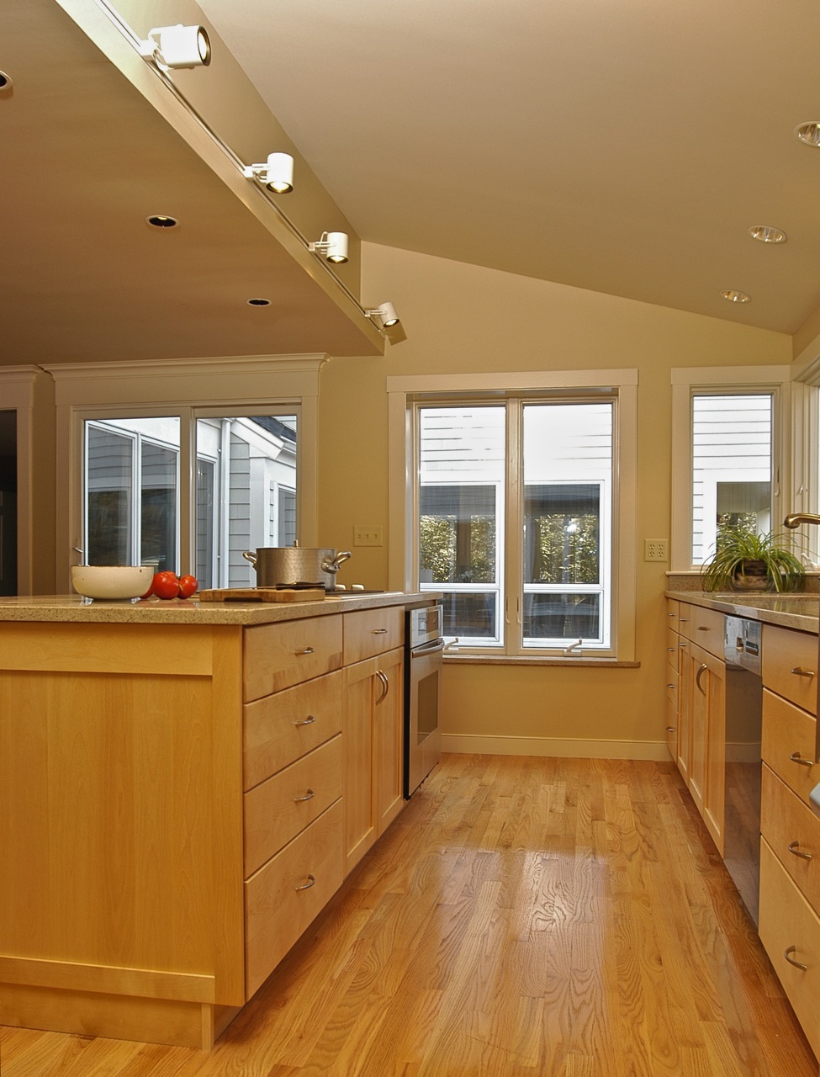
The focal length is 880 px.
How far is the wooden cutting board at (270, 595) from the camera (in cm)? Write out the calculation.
Endpoints: (198, 594), (326, 594)
Real size ≈ 30.2 cm
Size in pixels = 326 - 198 = 128 px
Distance = focal length * real size / size in pixels = 880 * 30.2 / 128 = 207.6 cm
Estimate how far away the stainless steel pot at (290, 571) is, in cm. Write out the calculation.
Endpoints: (242, 552), (349, 558)
Real size ≈ 33.9 cm
Size in pixels = sqrt((349 - 242)^2 + (558 - 552)^2) = 107 px
Distance = focal length * real size / size in pixels = 880 * 33.9 / 107 = 278.8 cm
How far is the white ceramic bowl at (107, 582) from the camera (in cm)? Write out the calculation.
Endpoints: (71, 581), (152, 583)
Real size ≈ 18.7 cm
Size in pixels = sqrt((152 - 71)^2 + (583 - 581)^2) = 81 px
Distance = focal length * real size / size in pixels = 880 * 18.7 / 81 = 203.2 cm
